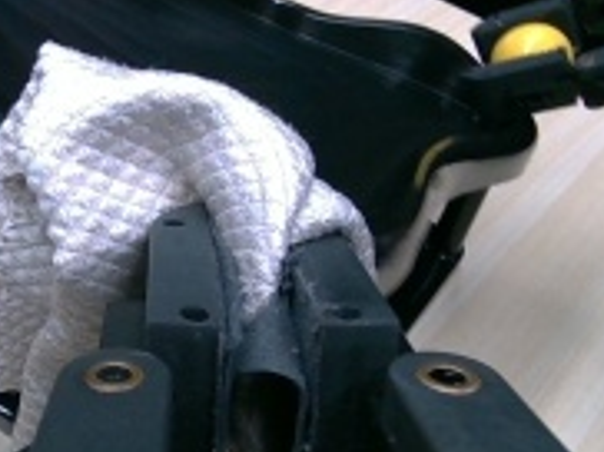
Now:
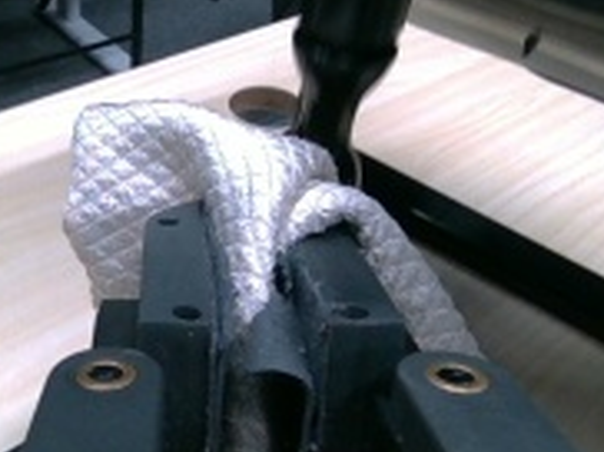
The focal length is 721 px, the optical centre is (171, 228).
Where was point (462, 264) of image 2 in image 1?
hidden
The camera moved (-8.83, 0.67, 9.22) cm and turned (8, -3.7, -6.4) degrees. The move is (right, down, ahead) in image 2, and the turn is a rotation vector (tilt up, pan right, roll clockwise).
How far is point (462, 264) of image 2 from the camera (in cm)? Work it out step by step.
Match in image 1: hidden, so can't triangulate
Depth ≈ 35.5 cm
